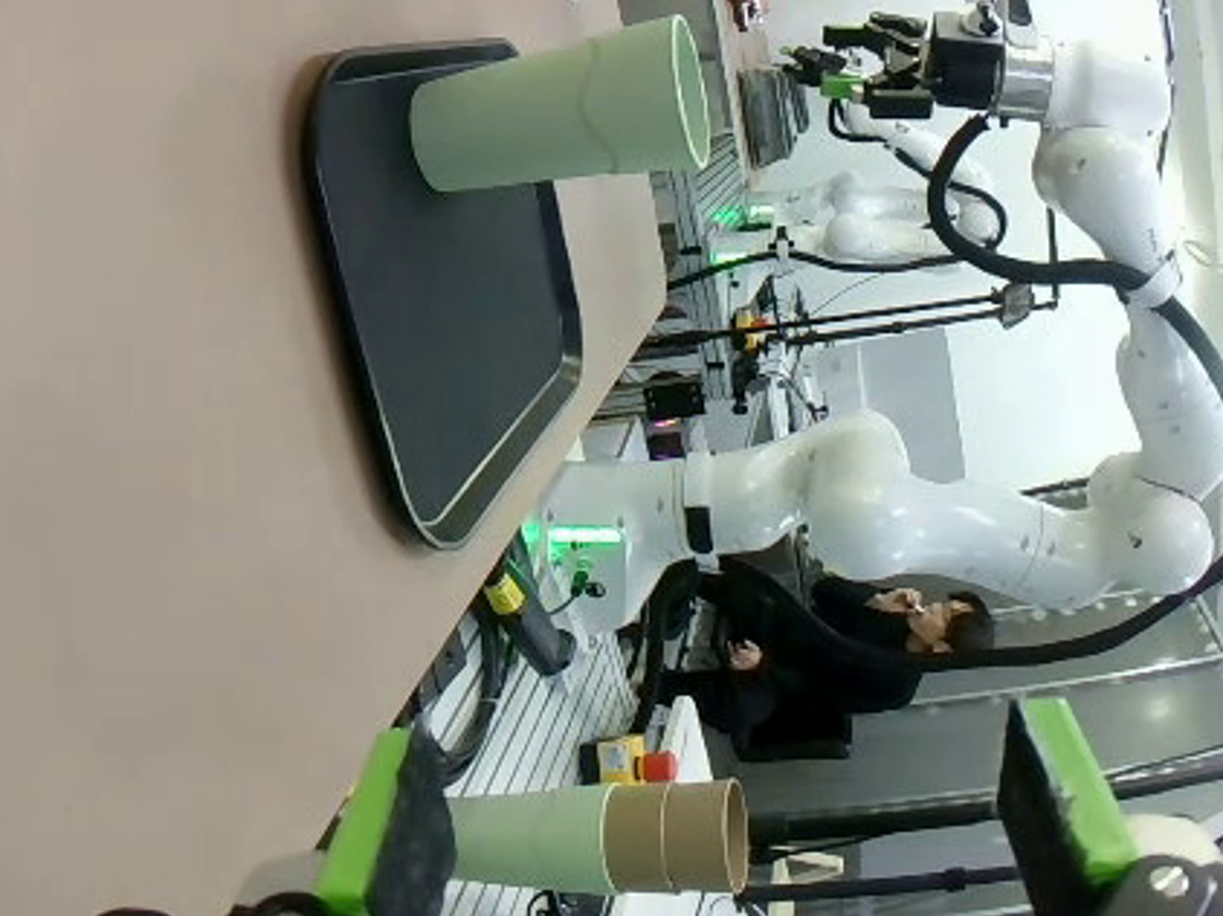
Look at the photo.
The depth of the pale mint green cup at 615,102 is 21 inches.
The pale mint green cup at 615,102 measures 3 inches across.
The maximum extent of the pale mint green cup at 615,102 is roughly 7 inches.
